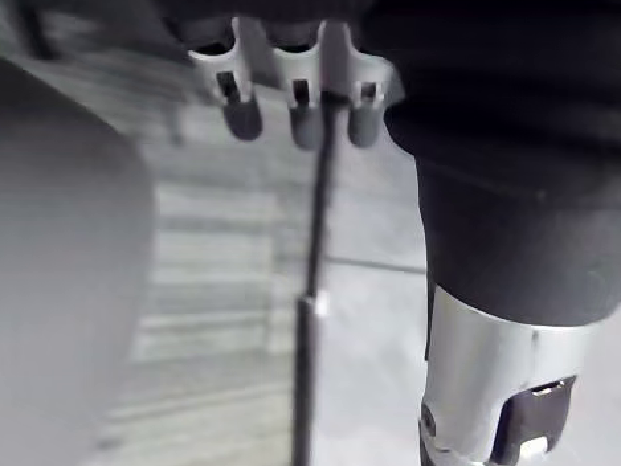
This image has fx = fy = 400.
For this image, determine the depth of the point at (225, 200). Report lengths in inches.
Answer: ~25.9 in.
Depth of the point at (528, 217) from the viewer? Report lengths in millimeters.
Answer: ~62 mm.
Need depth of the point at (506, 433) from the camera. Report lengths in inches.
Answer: ~4.1 in.
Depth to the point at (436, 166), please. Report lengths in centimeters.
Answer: ~6.7 cm.
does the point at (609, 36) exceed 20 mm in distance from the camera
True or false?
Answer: True.
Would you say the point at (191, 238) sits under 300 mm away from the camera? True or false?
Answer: False.
